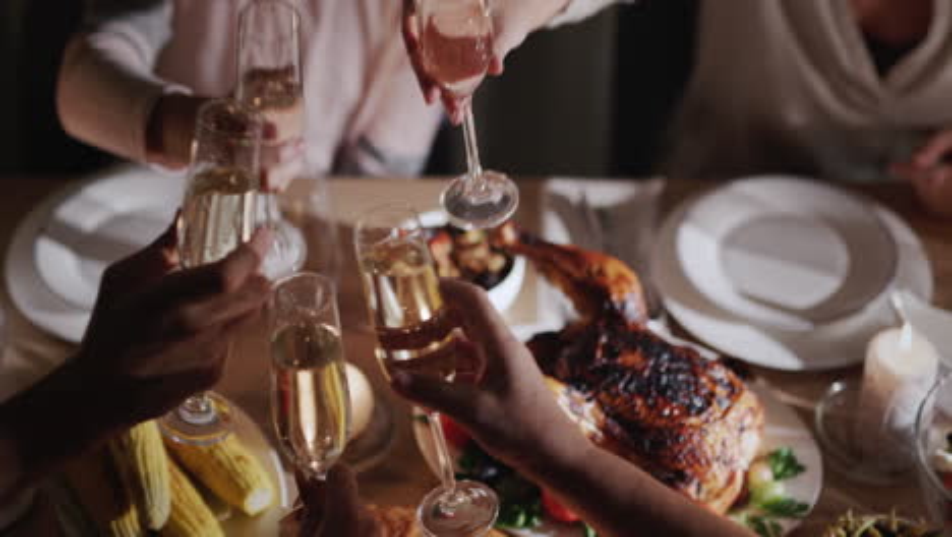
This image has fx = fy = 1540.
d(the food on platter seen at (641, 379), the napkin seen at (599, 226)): 1.0 feet.
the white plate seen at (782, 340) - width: 0.8 feet.
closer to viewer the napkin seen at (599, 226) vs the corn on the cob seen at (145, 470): The corn on the cob.
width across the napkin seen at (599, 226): 0.5 feet.
